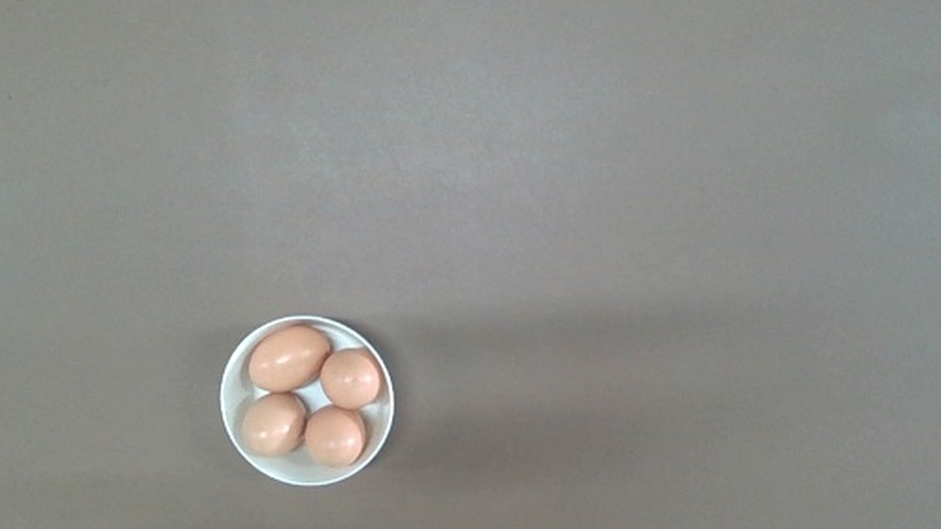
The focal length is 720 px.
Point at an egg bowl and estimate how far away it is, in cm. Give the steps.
Position in the image: (295, 469)
Edges: (220, 400), (393, 400)
Apparent span = 393 - 220 = 173 px
Real span ≈ 12.2 cm
Depth = focal length · real span / apparent span = 720 · 12.2 / 173 = 50.8 cm
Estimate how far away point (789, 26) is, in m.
0.491
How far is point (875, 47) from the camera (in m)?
0.491
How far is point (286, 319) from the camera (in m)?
0.488
